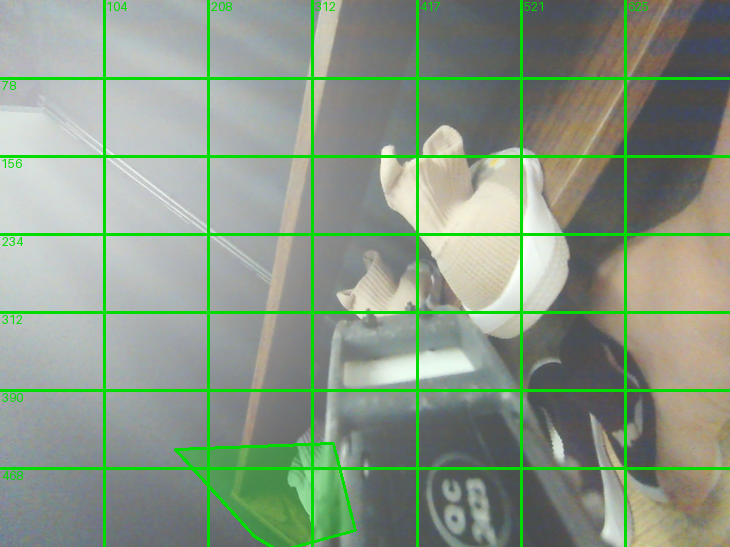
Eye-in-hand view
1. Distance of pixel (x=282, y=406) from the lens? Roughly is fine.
36 centimetres
